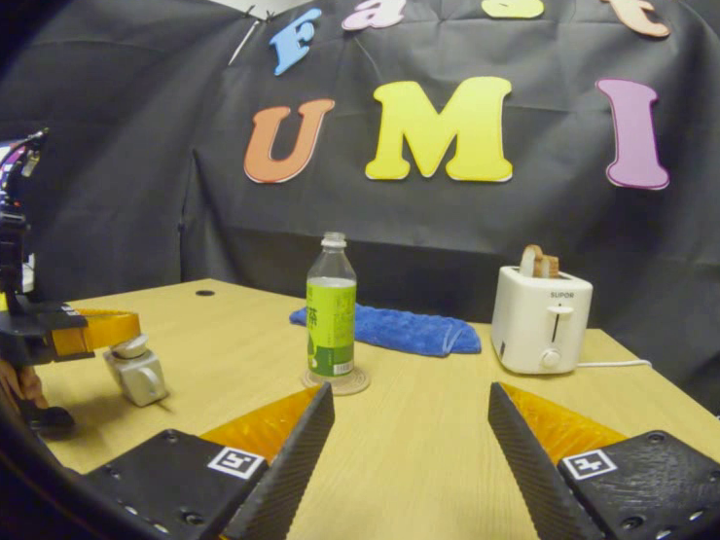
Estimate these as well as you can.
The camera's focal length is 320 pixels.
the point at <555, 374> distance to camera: 39 centimetres
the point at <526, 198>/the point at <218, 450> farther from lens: the point at <526, 198>
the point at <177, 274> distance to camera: 115 centimetres
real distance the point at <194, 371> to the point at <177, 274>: 93 centimetres
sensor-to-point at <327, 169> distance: 80 centimetres
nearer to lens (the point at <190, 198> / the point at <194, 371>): the point at <194, 371>
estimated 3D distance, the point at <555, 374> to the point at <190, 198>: 134 centimetres
